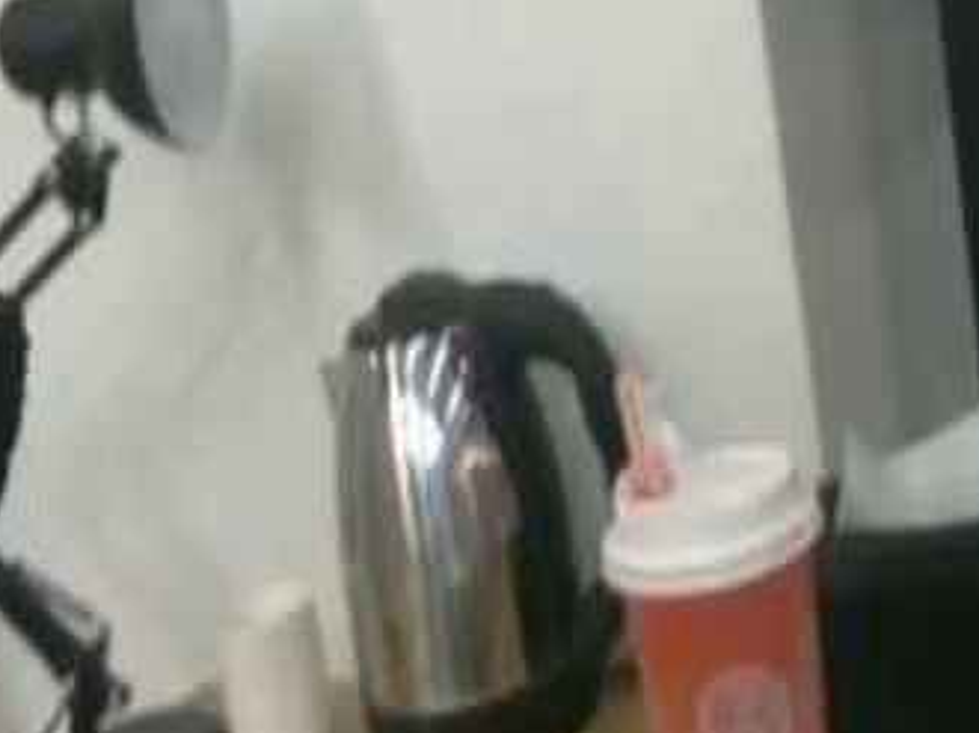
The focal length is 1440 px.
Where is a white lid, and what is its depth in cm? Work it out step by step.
Pixel: (734, 523)
Opposite edges: (604, 554), (807, 487)
Apparent size = √((807 − 604)² + (554 − 487)²) = 214 px
True size ≈ 8.2 cm
Depth = focal length × true size / apparent size = 1440 × 8.2 / 214 = 55.2 cm
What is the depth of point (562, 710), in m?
0.931
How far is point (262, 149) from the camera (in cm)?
107.7
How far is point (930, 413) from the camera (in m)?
1.025
